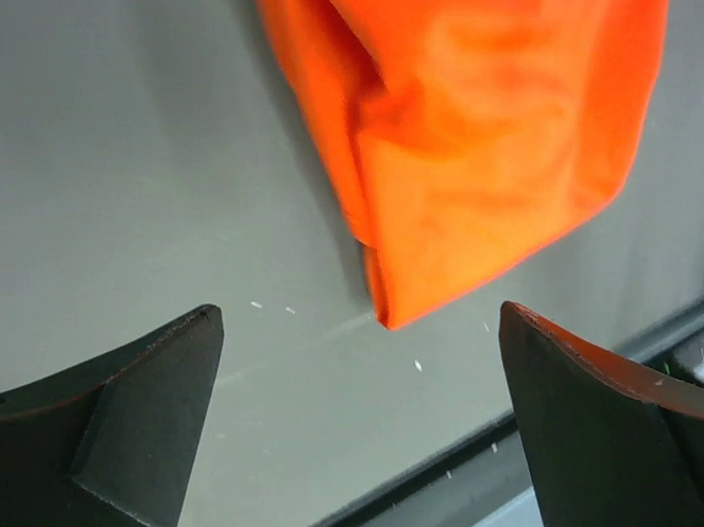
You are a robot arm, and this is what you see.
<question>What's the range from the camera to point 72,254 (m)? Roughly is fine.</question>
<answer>0.20 m.</answer>
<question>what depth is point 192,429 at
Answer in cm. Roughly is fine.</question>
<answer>13 cm.</answer>
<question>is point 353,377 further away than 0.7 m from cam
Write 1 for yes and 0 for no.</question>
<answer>0</answer>
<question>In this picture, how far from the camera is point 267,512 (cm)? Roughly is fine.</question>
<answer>35 cm.</answer>
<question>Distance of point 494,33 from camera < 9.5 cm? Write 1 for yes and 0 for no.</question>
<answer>0</answer>
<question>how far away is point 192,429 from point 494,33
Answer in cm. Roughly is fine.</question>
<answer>17 cm.</answer>
